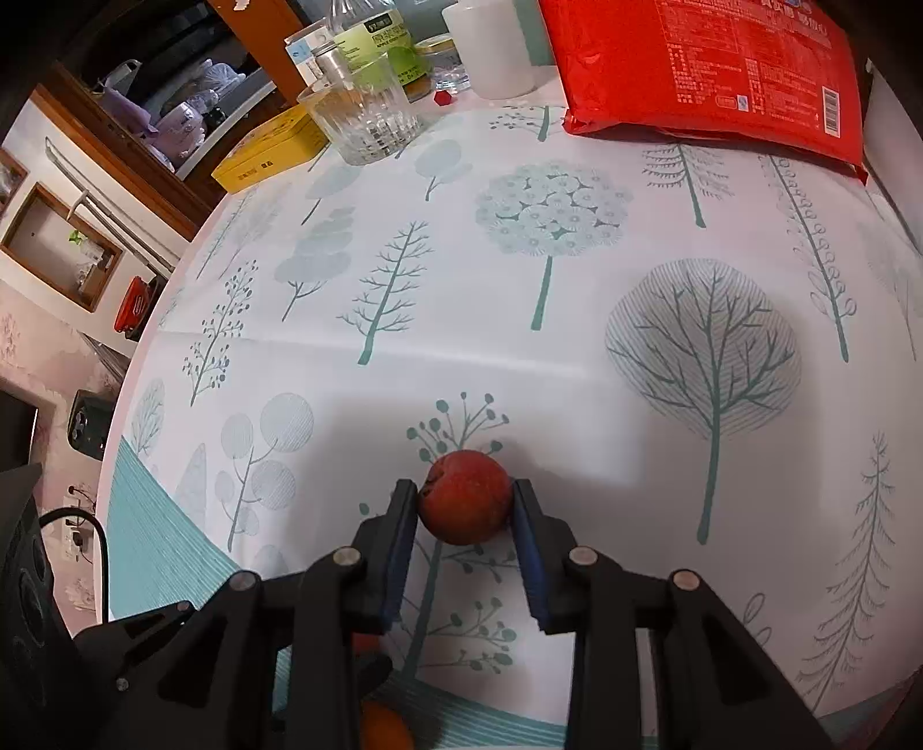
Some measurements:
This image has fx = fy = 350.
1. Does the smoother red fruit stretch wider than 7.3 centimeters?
no
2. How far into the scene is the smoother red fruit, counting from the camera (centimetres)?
10.7 centimeters.
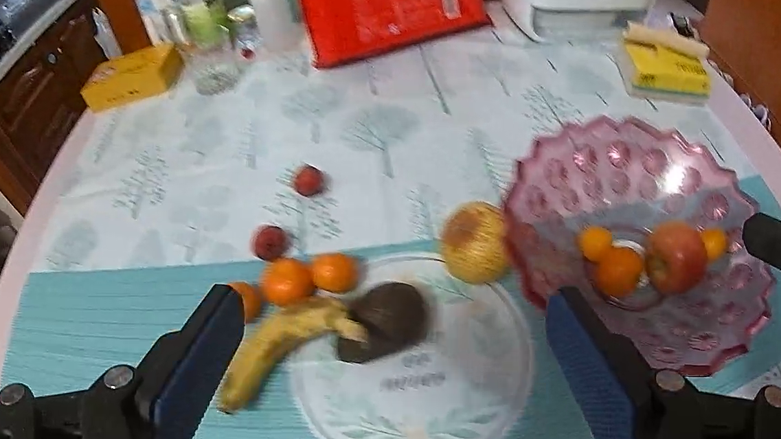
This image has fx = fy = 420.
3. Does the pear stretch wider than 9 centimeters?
no
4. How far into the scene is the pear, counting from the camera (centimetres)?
33.8 centimeters.
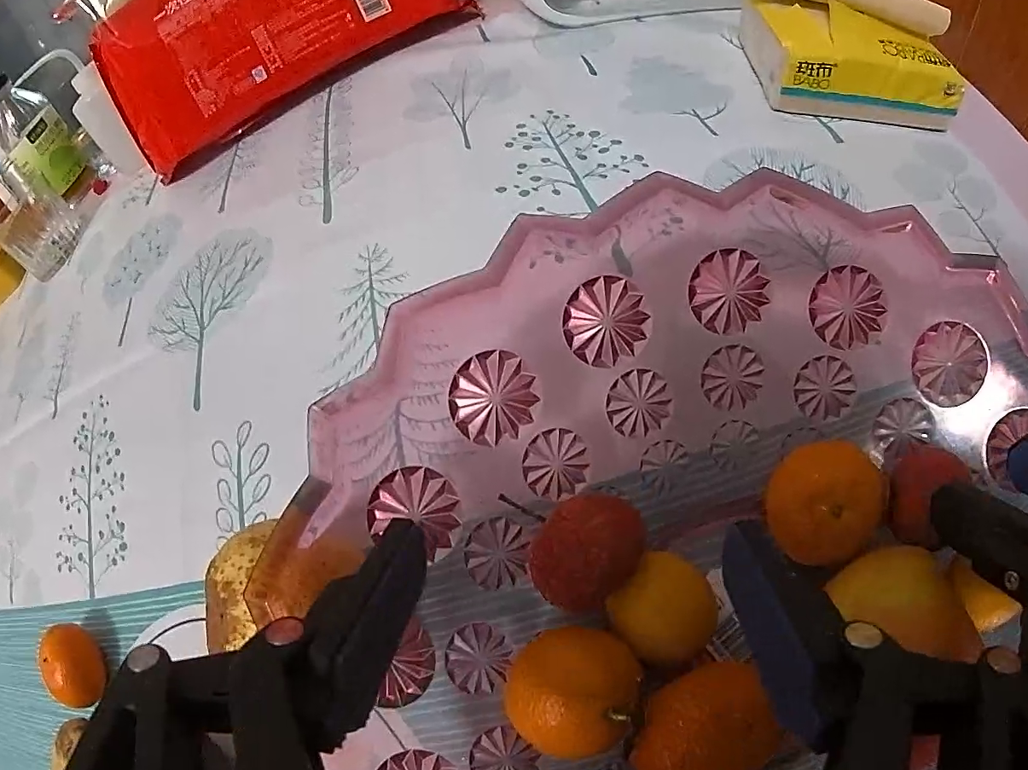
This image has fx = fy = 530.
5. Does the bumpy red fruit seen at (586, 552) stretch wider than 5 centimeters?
no
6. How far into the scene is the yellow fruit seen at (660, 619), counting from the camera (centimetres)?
13.5 centimeters.
